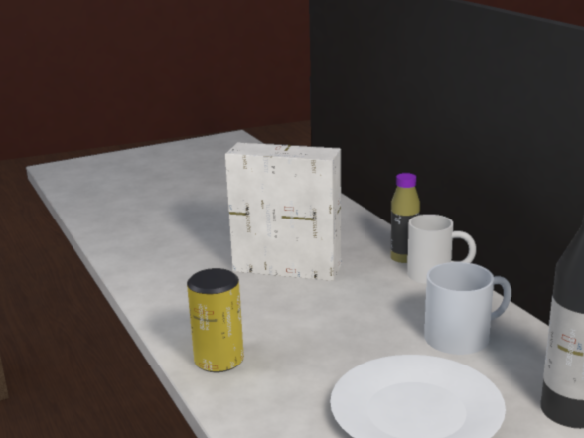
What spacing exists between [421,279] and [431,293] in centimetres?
19.5

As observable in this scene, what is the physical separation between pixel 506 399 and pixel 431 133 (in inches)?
30.32

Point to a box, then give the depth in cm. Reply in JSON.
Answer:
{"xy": [285, 210], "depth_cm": 129.3}

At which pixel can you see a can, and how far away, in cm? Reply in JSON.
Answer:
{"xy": [216, 320], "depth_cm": 105.9}

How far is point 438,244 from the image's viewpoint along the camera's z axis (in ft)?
4.184

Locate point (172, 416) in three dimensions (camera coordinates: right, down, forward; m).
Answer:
(-0.336, 0.555, 2.380)

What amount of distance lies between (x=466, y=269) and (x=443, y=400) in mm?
214

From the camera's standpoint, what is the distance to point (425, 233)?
4.167ft

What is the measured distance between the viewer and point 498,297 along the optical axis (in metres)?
1.254

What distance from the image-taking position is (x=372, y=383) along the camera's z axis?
1044mm

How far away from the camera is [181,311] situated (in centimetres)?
124.7

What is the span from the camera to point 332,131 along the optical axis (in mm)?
2063

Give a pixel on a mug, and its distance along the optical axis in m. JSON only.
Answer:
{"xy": [461, 311], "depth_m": 1.089}

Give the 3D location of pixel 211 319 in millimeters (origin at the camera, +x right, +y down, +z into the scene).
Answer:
(-101, 125, 1058)

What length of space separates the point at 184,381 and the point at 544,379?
0.444 meters

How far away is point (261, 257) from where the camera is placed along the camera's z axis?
1337 millimetres

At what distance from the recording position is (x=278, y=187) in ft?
4.202
